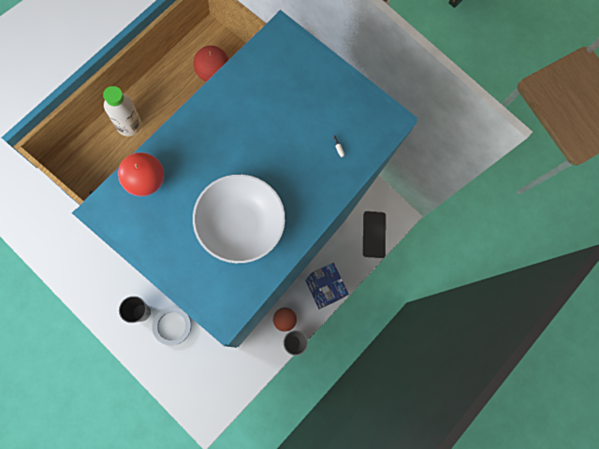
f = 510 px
Distance of the box at x=326, y=285 from the lens in meters?
1.31
The phone at x=373, y=235 is how far from the camera in meters?
1.51
What is the direct line distance between the cup at x=134, y=310 and the phone at x=373, y=235 in meters?
0.72
Please tell me the depth of the surface at x=209, y=293 as seen from the camera. Answer in meters.
0.76
